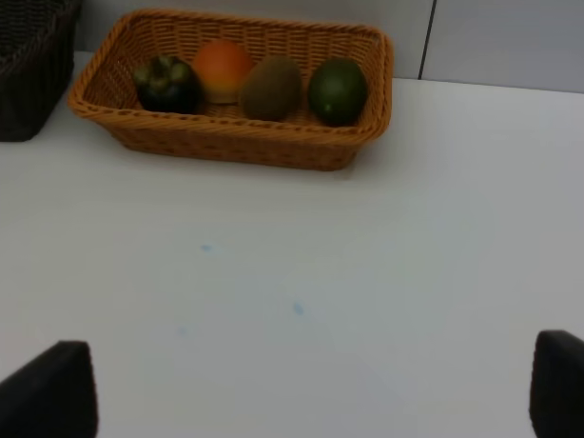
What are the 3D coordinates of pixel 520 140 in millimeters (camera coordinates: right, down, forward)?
(242, -83, 615)

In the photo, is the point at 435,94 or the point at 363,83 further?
the point at 435,94

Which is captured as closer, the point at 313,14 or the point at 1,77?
the point at 1,77

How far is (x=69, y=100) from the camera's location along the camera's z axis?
53.7 cm

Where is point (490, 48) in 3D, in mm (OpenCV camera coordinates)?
(221, -190, 649)

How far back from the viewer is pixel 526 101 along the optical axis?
0.66m

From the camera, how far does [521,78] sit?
2.202 ft

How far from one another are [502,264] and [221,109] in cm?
32.7

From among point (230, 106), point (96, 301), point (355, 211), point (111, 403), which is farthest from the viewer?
point (230, 106)

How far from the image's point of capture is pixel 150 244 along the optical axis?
0.51 meters

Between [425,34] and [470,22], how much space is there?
0.158 ft

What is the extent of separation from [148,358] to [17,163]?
10.49 inches

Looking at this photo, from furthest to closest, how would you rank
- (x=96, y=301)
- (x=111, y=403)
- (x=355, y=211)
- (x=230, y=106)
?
(x=230, y=106), (x=355, y=211), (x=96, y=301), (x=111, y=403)

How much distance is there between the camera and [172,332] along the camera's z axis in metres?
0.45

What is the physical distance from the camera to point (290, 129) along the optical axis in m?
0.52

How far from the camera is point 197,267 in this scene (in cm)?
49.0

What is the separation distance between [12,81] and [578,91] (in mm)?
603

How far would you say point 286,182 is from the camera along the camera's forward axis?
0.56m

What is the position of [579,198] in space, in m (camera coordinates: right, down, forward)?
(0.275, -0.020, 0.557)

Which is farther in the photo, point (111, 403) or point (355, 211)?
point (355, 211)

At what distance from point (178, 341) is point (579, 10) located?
1.704ft

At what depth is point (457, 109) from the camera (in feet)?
2.13

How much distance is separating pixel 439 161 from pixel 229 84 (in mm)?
231
